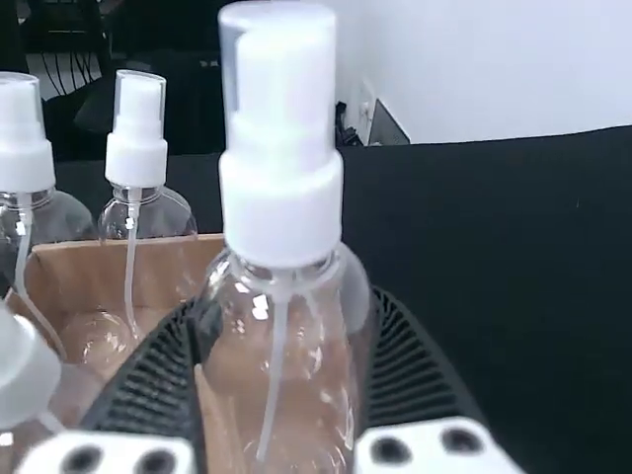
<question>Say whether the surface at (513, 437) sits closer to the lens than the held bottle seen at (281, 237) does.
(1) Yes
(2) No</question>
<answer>2</answer>
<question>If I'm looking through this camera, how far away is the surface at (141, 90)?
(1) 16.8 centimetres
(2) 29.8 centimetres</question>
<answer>1</answer>
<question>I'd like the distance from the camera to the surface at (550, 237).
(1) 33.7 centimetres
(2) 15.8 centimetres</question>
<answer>1</answer>
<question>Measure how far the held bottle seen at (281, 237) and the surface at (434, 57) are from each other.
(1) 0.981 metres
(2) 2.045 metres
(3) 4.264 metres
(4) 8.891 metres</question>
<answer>1</answer>
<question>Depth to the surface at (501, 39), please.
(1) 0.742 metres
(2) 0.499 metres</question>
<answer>1</answer>
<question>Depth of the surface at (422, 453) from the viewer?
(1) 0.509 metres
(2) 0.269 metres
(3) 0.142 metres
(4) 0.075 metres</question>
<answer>4</answer>
